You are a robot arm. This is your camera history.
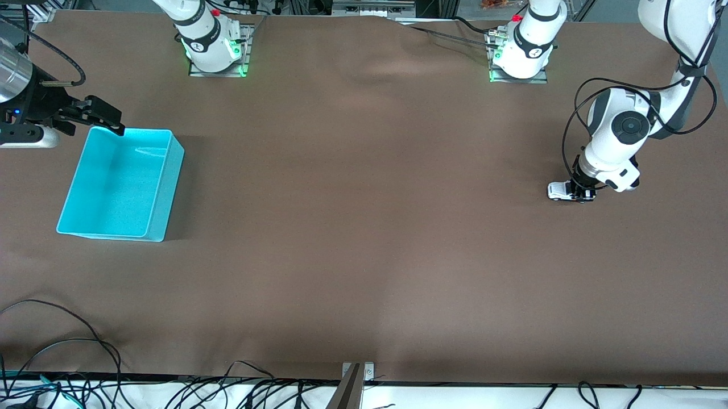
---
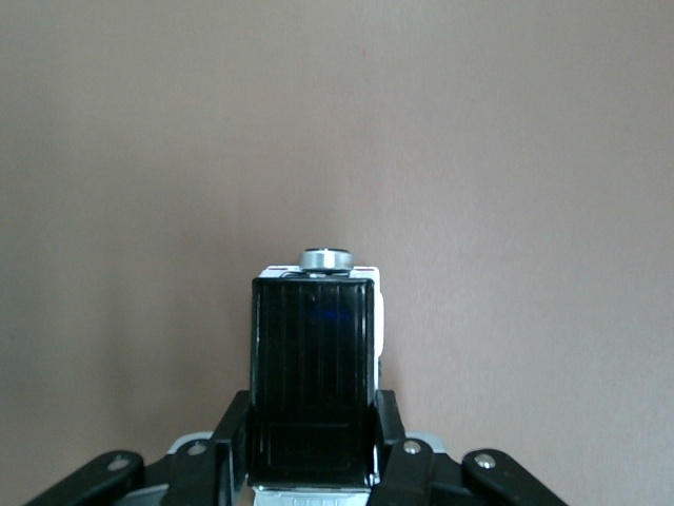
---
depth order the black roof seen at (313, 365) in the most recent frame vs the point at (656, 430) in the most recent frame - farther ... The point at (656, 430) in the most recent frame
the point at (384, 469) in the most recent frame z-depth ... 107 mm
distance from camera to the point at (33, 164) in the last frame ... 193 mm
